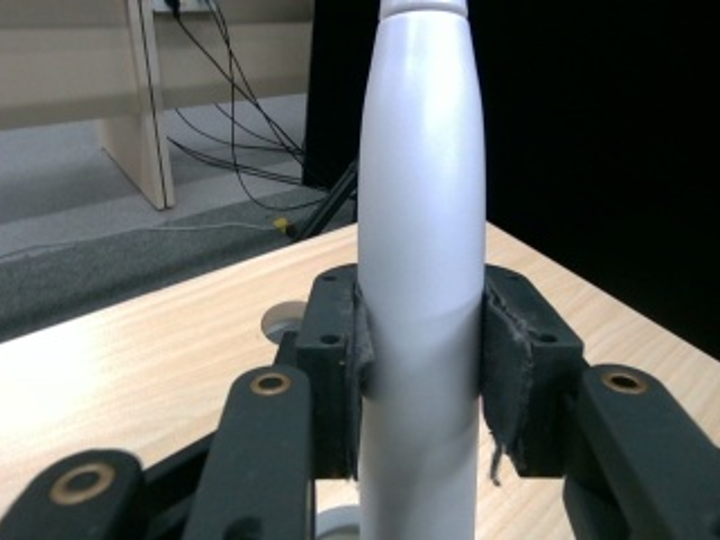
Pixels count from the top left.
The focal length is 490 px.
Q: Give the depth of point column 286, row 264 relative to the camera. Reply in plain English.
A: Measured from the camera, point column 286, row 264 is 404mm away.
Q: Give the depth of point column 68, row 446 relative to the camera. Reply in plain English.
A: Measured from the camera, point column 68, row 446 is 256mm away.
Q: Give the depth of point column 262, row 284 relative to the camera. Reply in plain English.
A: Measured from the camera, point column 262, row 284 is 380mm away.
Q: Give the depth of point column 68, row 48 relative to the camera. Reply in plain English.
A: Measured from the camera, point column 68, row 48 is 1156mm away.
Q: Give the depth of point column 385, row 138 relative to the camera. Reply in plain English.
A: Measured from the camera, point column 385, row 138 is 85mm away.
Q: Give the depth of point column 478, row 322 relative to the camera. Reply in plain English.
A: Measured from the camera, point column 478, row 322 is 91mm away.
